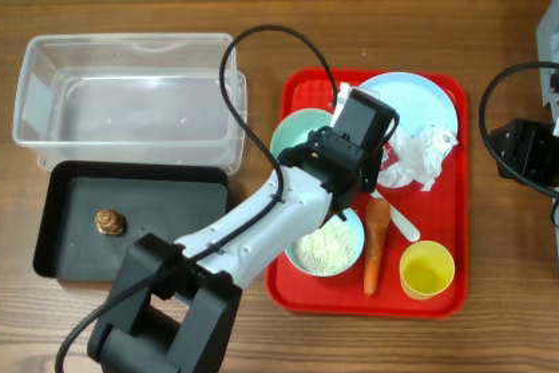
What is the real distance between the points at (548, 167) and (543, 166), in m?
0.009
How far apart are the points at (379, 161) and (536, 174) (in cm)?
21.5
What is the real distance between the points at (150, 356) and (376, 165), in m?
0.421
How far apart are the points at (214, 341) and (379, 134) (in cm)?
32.7
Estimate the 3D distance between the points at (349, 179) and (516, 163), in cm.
19.2
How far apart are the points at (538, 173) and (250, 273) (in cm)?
33.8
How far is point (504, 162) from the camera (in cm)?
67.8
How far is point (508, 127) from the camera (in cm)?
68.0
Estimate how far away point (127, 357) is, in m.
0.477
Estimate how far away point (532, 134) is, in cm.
64.1
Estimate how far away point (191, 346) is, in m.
0.460
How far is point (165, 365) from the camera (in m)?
0.473
